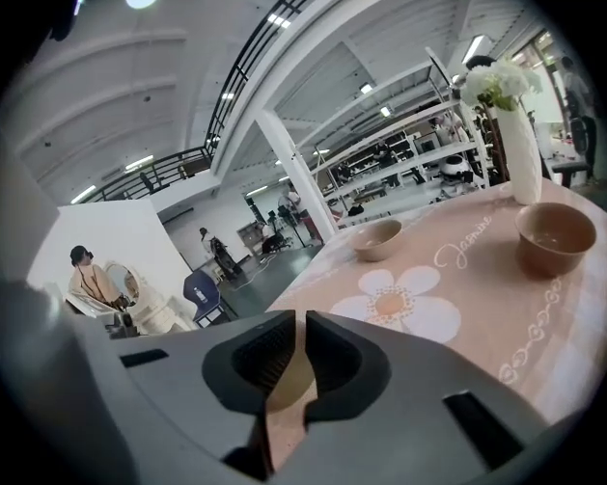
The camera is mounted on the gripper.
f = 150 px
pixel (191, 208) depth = 368.2 cm
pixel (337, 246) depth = 44.7 cm
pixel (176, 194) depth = 274.3 cm
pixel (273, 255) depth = 374.3 cm
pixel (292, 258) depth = 293.2 cm
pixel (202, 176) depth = 315.3 cm
